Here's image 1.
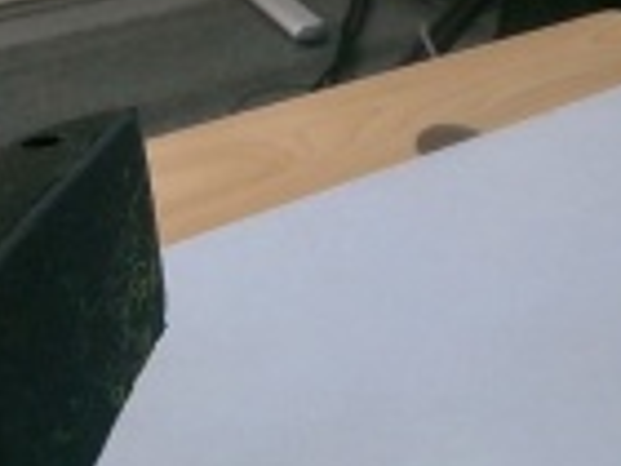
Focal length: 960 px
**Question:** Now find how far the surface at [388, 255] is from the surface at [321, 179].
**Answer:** Measured point to point, the surface at [321, 179] and the surface at [388, 255] are 90 millimetres apart.

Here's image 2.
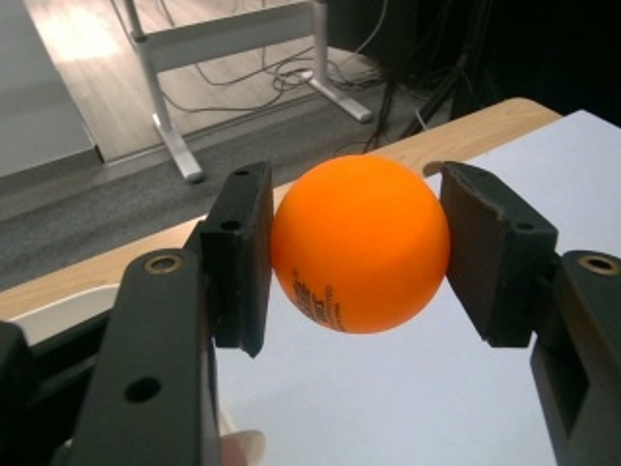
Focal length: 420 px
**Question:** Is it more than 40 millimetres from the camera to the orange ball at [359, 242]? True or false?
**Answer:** true

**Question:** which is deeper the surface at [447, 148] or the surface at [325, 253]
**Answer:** Measured from the camera, the farther of the surface at [447, 148] and the surface at [325, 253] is the surface at [447, 148].

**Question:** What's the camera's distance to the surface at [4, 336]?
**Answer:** Seen from the camera, the surface at [4, 336] lies at a depth of 62 millimetres.

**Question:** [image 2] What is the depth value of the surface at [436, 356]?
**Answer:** Seen from the camera, the surface at [436, 356] lies at a depth of 327 millimetres.

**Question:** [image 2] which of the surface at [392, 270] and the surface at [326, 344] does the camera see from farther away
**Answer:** Looking at the surface at [392, 270] and the surface at [326, 344], the one further back is the surface at [326, 344].

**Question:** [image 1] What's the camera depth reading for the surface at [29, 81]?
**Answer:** The surface at [29, 81] sits 1733 millimetres from the camera.

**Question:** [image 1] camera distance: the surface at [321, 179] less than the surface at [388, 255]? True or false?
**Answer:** false

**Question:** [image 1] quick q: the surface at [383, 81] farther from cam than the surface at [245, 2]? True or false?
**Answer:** false

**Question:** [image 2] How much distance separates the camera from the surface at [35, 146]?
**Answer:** Relative to the camera, the surface at [35, 146] sits at a depth of 1547 millimetres.

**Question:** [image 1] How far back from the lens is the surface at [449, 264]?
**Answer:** Relative to the camera, the surface at [449, 264] sits at a depth of 458 millimetres.

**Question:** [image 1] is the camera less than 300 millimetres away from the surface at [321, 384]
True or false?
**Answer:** false

